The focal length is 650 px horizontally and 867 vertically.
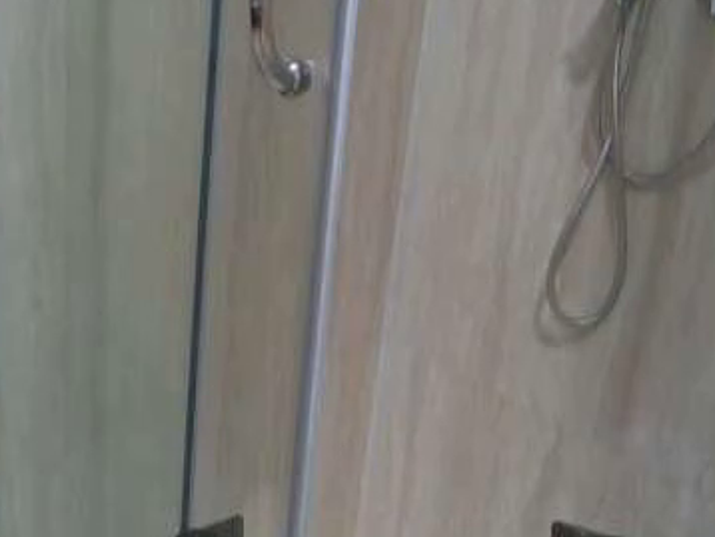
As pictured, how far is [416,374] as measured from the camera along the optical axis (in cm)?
132.5

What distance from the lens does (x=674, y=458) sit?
104.6 cm

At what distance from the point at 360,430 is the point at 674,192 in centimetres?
71.5

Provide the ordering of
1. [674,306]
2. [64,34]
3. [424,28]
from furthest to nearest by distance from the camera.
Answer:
[424,28] → [674,306] → [64,34]

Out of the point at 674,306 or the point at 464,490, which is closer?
the point at 674,306

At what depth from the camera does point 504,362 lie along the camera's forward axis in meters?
1.209

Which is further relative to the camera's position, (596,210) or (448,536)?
(448,536)

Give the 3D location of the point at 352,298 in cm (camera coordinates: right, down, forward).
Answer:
(-1.0, 4.5, 127.4)

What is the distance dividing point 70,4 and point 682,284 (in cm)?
89.8

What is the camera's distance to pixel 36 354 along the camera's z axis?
73.2 cm

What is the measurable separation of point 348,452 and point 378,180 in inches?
17.18

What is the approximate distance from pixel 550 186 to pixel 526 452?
1.198 feet

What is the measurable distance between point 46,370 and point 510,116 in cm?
81.2

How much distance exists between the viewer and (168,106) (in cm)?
66.5

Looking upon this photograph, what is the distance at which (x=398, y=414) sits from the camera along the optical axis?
135.6cm

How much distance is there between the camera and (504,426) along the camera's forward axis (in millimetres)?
1218

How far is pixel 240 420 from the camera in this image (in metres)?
1.104

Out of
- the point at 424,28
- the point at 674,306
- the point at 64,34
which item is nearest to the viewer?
the point at 64,34

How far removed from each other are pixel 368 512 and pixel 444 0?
2.654ft

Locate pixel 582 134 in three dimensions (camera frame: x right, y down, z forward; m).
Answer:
(0.375, -0.166, 1.103)

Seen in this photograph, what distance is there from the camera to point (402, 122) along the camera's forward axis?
4.250 ft

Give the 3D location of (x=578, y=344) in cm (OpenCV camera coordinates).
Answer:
(38.2, 9.9, 112.5)

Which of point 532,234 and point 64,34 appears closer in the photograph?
point 64,34
